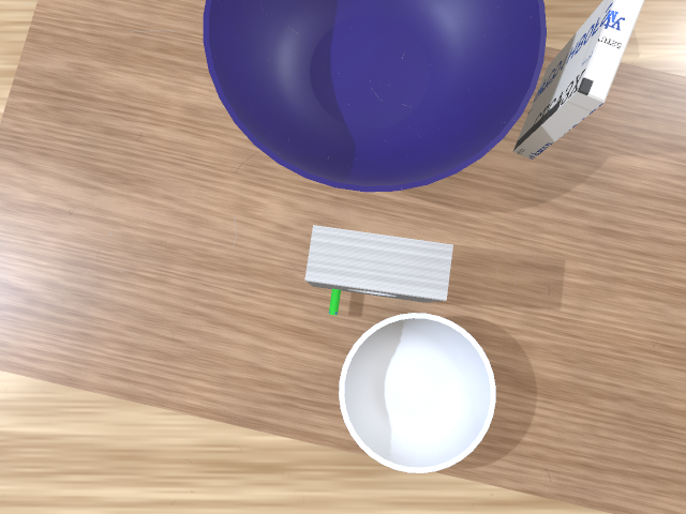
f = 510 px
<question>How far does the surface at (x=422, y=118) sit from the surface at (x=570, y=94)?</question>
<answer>Approx. 9.5 cm</answer>
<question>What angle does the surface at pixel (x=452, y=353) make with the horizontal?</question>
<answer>Approx. 41°</answer>
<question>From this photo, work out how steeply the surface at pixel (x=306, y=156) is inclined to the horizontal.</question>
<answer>Approx. 56°</answer>
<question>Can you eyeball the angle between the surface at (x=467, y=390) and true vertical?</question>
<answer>Approx. 46°</answer>
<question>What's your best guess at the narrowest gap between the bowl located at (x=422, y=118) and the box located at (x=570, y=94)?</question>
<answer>Approx. 1.2 cm</answer>
